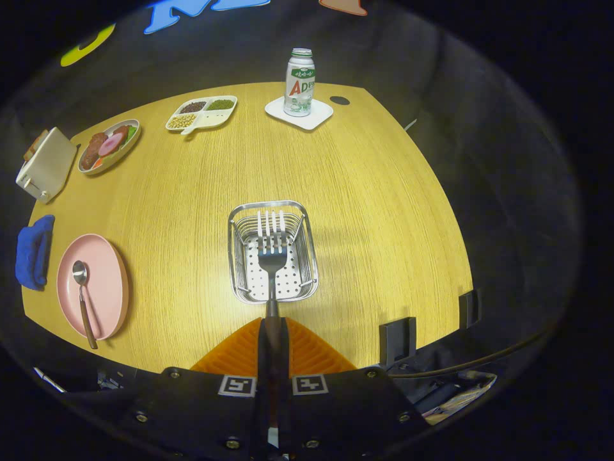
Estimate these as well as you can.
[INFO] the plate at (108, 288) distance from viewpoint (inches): 8
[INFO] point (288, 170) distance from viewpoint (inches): 13
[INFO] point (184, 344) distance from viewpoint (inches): 8
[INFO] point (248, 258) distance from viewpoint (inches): 10
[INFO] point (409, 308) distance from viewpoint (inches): 10
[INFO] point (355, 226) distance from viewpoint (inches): 12
